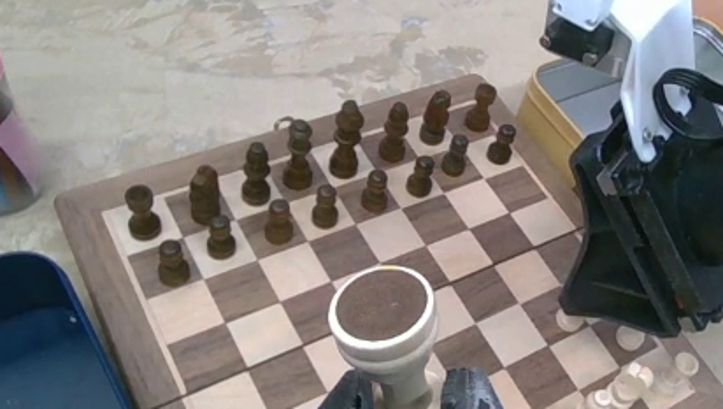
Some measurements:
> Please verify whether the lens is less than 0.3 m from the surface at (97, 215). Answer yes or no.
no
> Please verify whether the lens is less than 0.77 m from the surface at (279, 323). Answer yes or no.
yes
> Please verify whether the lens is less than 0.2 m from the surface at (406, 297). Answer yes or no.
yes
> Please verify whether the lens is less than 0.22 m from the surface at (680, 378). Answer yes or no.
no
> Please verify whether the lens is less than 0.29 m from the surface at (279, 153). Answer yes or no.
no
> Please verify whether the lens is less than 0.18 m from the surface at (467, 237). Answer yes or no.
no
